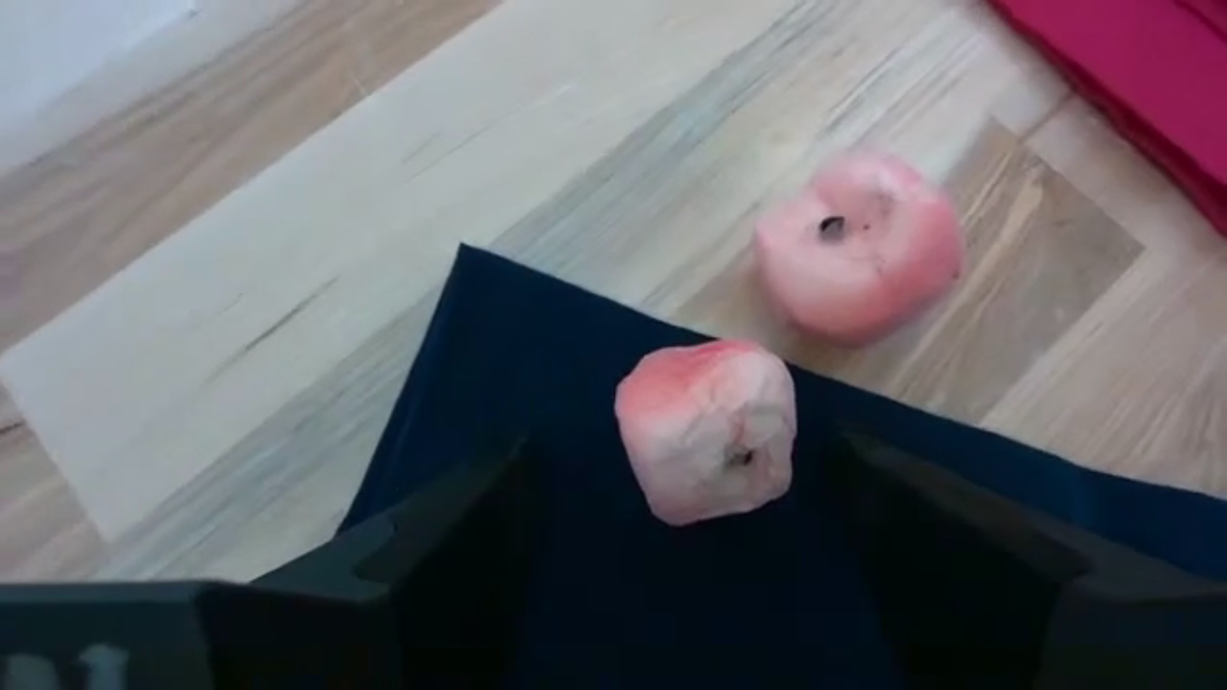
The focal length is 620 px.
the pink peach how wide around 0.026 m
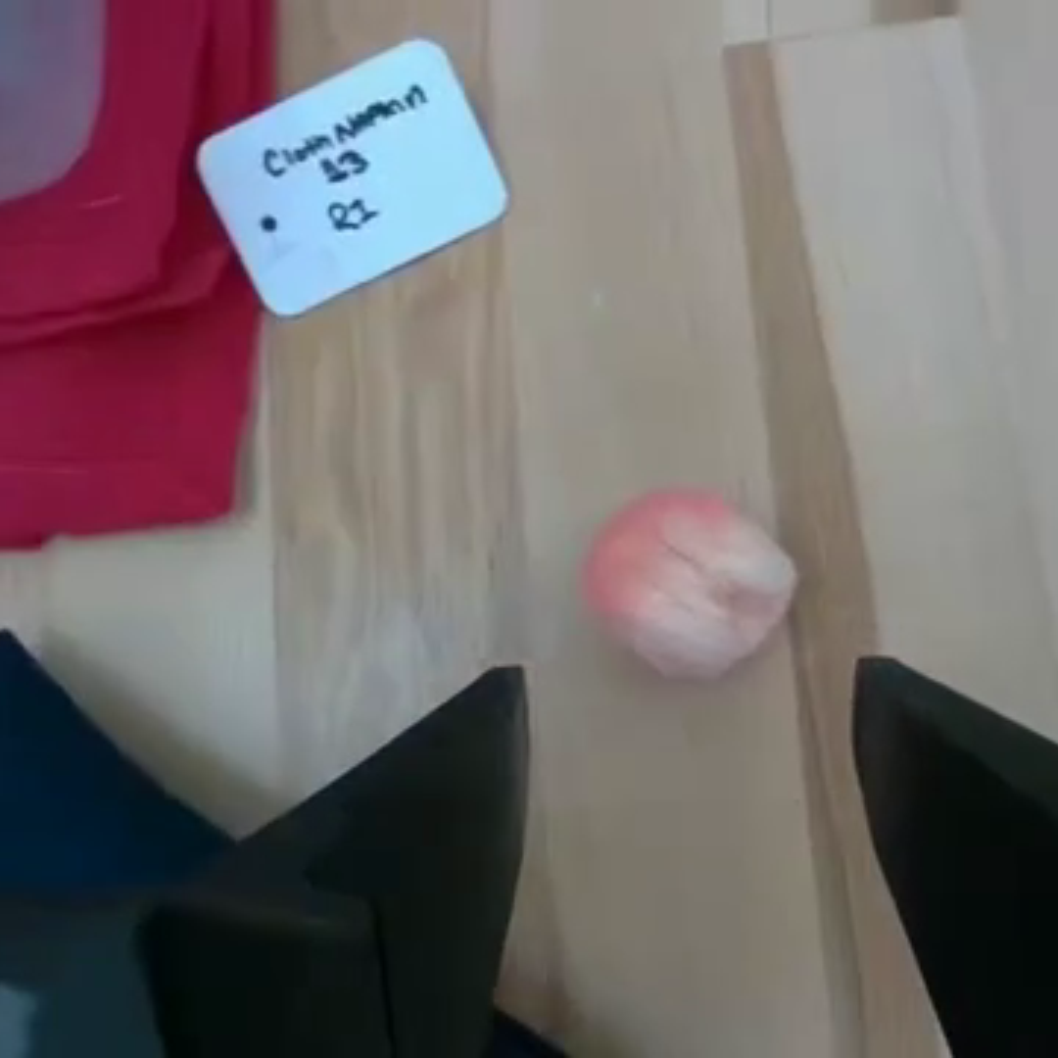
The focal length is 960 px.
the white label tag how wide around 0.051 m
